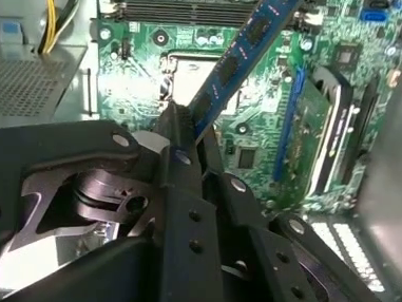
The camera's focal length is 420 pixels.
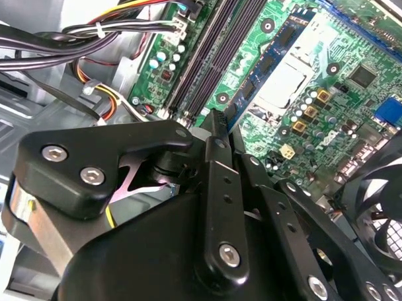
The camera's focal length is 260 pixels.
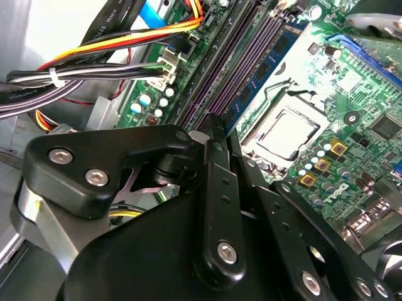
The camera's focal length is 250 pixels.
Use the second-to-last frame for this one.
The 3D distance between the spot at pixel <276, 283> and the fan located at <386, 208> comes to one hundred eighty millimetres.
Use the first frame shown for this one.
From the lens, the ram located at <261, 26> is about one hundred forty-four millimetres away.
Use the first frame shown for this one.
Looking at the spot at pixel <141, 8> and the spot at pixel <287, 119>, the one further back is the spot at pixel <287, 119>.
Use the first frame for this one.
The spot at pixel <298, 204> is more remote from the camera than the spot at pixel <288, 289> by two hundred forty-six millimetres.
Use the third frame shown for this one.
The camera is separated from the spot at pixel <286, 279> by sixty-six millimetres.
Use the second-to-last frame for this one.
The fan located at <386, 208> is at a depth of two hundred two millimetres.
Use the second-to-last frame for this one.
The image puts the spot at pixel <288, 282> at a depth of sixty-nine millimetres.
